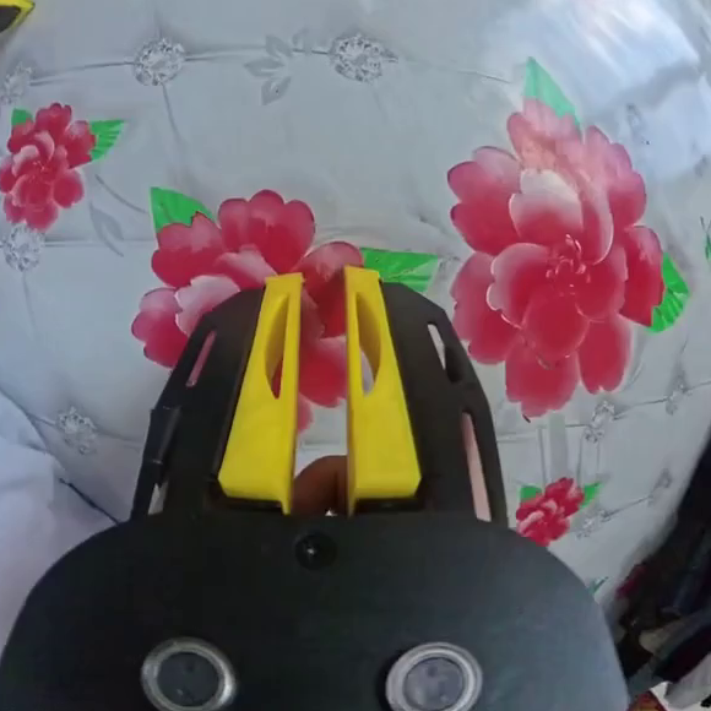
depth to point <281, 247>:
5.2 inches
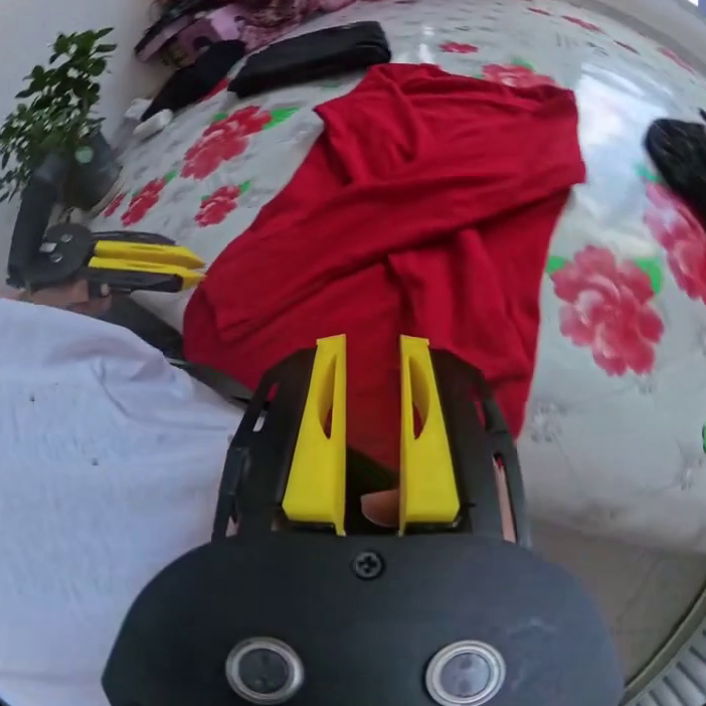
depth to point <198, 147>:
16.3 inches
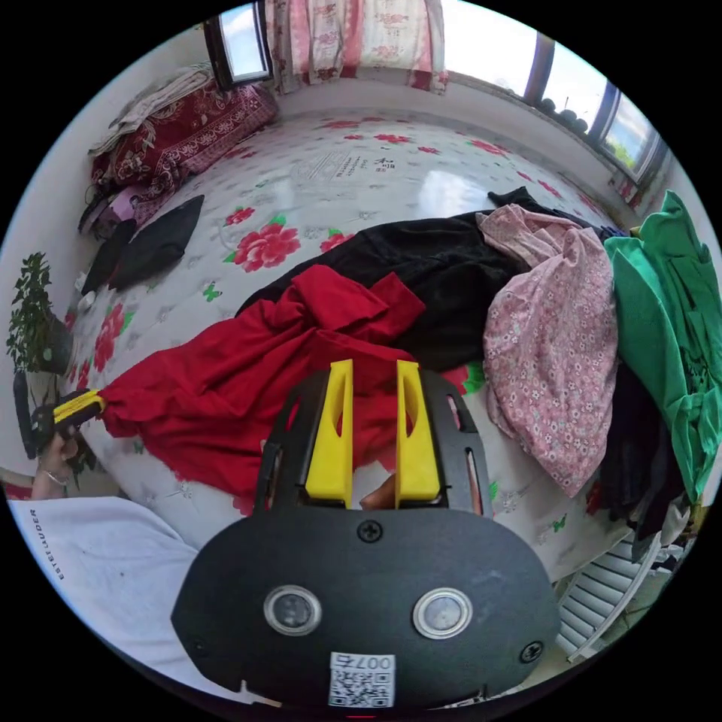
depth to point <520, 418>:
8.6 inches
